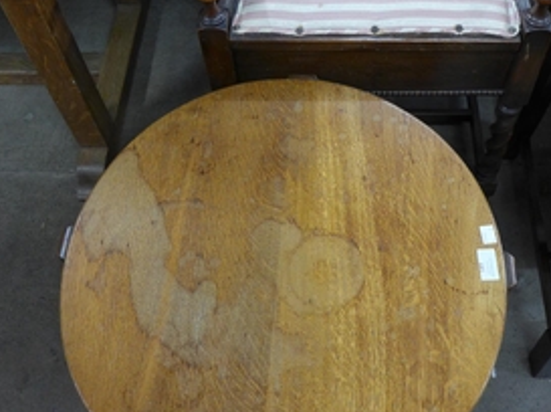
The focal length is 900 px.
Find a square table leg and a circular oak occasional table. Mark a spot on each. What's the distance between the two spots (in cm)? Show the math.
Square table leg: pixel (59, 43), depth ≈ 159.2 cm
Circular oak occasional table: pixel (283, 297), depth ≈ 117.2 cm
Difference across the image ≈ 53.5 cm
Depth difference = 159.2 - 117.2 = 42.0 cm
Total distance = √(difference across the image² + depth difference²) = √(53.5² + 42.0²) = 68.0 cm
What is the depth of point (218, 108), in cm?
134.9
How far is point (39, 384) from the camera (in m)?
1.64
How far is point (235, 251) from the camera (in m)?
1.21
